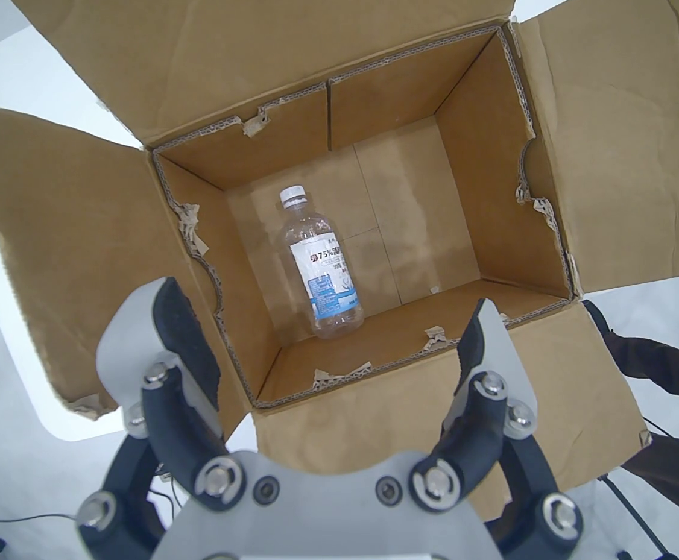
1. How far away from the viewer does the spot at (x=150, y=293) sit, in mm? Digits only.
93
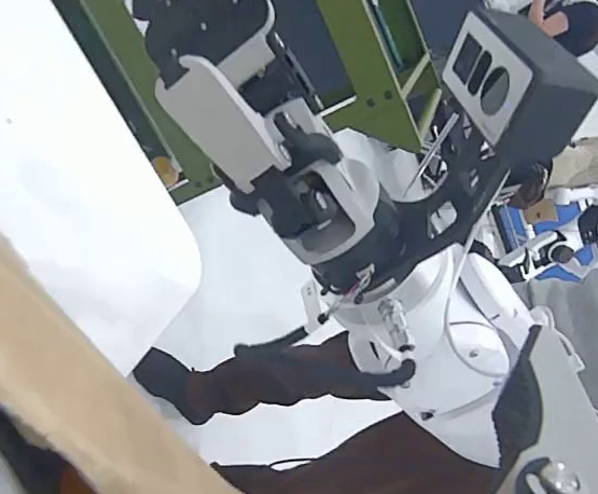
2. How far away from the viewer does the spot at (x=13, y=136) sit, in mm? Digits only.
379
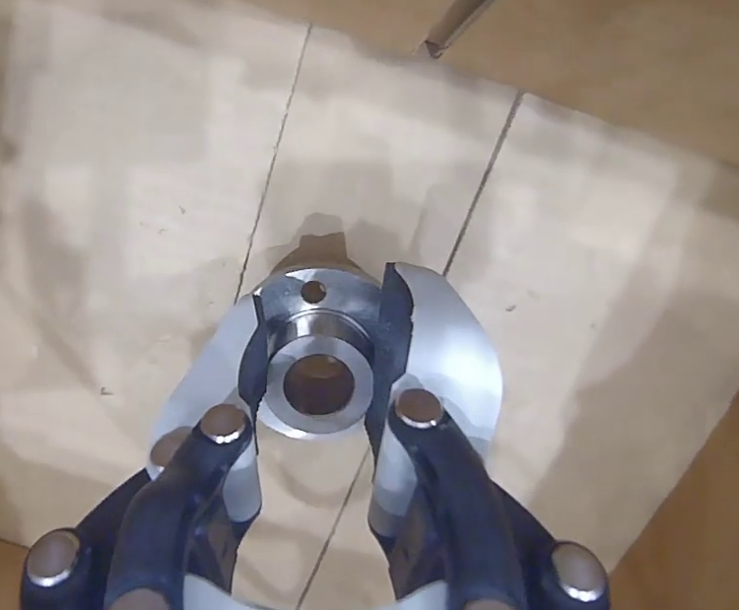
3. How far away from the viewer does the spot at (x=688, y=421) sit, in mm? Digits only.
218
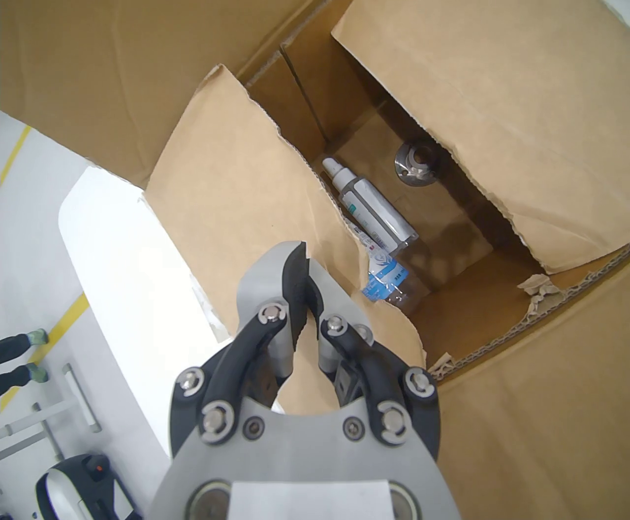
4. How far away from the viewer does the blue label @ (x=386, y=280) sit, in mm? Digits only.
226
